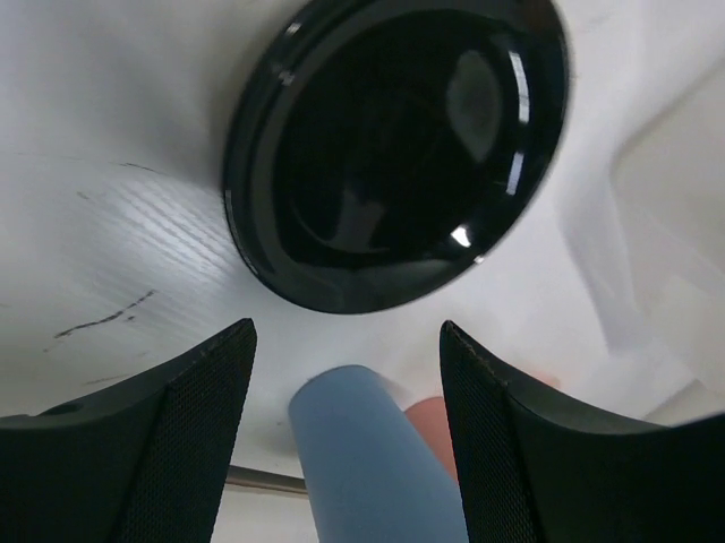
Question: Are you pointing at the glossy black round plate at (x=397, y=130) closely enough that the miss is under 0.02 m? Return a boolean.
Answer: False

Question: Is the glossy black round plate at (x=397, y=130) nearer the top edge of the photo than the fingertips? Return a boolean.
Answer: True.

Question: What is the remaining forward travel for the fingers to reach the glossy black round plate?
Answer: Roughly 0.070 m.

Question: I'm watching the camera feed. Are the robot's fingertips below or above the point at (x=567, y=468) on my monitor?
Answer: Above.

